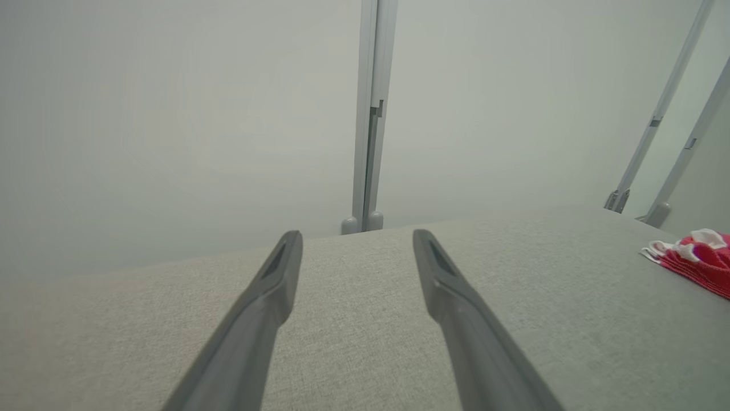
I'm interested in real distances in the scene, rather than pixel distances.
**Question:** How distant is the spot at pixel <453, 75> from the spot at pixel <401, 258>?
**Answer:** About 48.3 centimeters

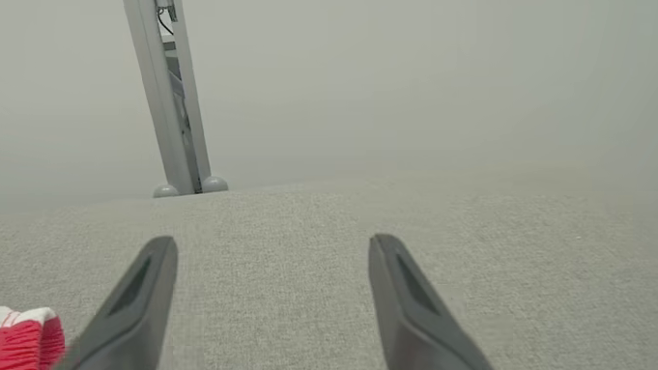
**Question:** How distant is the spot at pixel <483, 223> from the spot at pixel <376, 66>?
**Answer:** About 37.3 centimeters

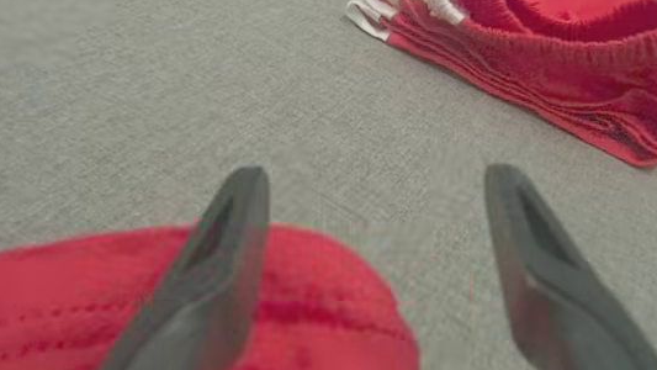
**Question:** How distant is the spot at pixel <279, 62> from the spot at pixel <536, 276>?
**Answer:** About 18.8 centimeters

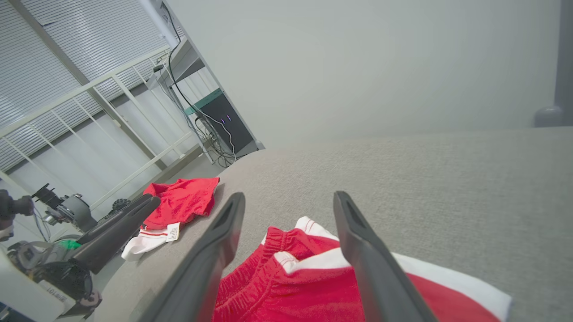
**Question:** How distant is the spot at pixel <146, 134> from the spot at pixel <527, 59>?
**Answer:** About 296.2 centimeters

